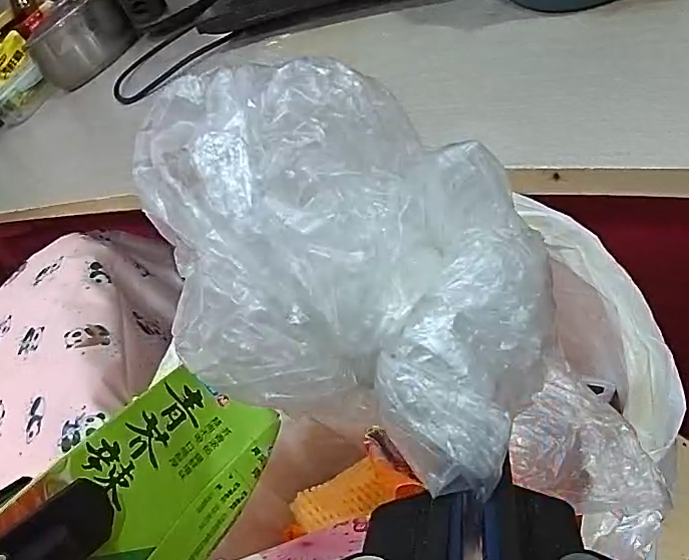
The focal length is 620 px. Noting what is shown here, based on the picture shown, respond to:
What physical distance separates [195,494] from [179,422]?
25 mm

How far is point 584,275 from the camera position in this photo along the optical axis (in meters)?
0.233

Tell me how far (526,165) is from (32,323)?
401 mm

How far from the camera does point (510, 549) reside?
3.25 inches

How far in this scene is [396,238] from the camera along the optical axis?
9.9cm

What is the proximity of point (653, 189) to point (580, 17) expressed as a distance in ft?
0.555

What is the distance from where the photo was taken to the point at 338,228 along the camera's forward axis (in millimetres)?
98

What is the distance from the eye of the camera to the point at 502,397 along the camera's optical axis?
0.333ft

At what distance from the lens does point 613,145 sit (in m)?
0.259

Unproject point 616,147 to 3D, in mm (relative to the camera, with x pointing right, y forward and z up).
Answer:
(121, 257, 61)

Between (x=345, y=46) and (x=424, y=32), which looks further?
(x=345, y=46)

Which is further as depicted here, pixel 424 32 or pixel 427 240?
pixel 424 32

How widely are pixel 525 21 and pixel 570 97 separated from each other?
11.0cm

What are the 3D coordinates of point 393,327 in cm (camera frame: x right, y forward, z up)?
(0.8, 9.9, -0.8)

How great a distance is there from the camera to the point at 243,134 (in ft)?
0.329

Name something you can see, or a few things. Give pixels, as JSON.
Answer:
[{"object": "crumpled clear plastic bag", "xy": [330, 245]}]

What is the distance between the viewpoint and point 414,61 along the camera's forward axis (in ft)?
1.304

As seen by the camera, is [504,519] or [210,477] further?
[210,477]
